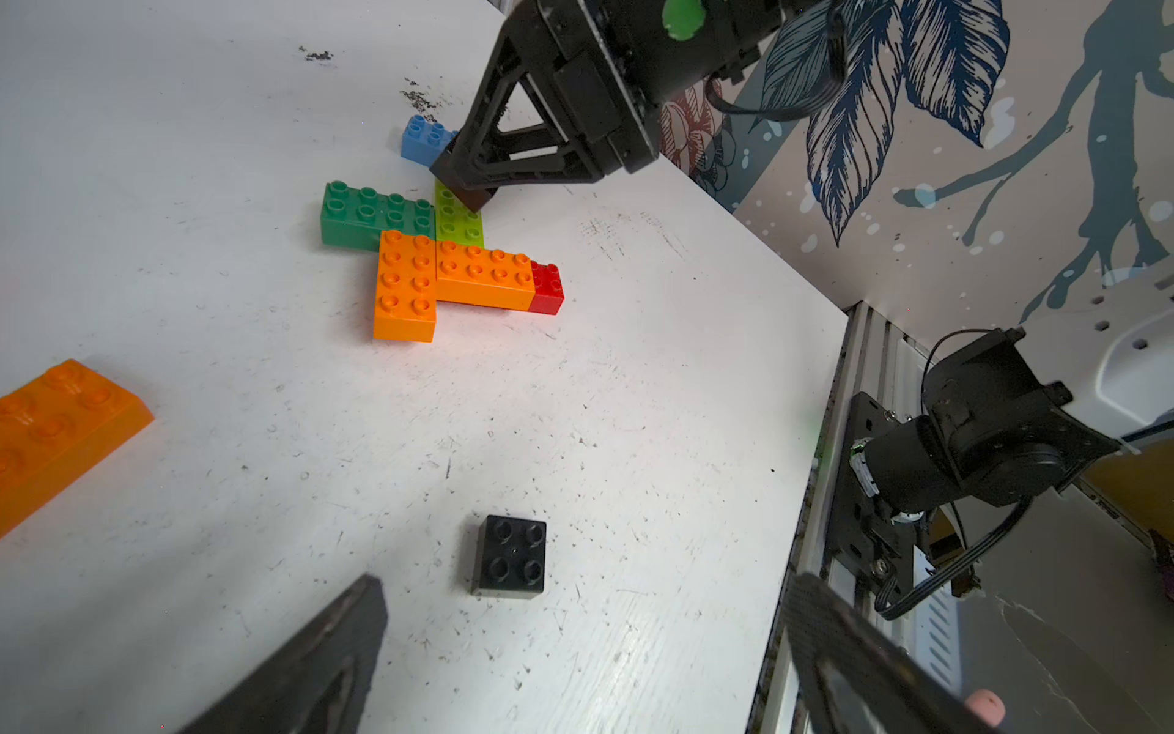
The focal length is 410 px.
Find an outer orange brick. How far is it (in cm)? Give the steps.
Location: (479, 276)
Edges: (438, 270), (533, 282)
Size in the image = √((533 − 438)² + (282 − 270)²) = 96 px
Physical size ≈ 6.0 cm
Distance = focal length × physical size / size in the image = 410 × 6.0 / 96 = 25.6 cm
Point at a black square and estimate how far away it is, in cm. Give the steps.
Location: (511, 541)
Edges: (477, 553), (545, 561)
Size in the image = √((545 − 477)² + (561 − 553)²) = 68 px
Physical size ≈ 3.3 cm
Distance = focal length × physical size / size in the image = 410 × 3.3 / 68 = 19.9 cm
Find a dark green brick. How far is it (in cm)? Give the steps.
Location: (361, 212)
Edges: (374, 251), (382, 195)
Size in the image = √((382 − 374)² + (251 − 195)²) = 57 px
Physical size ≈ 3.5 cm
Distance = focal length × physical size / size in the image = 410 × 3.5 / 57 = 25.2 cm
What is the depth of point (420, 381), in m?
0.250
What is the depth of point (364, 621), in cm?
8.7
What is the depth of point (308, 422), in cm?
21.3
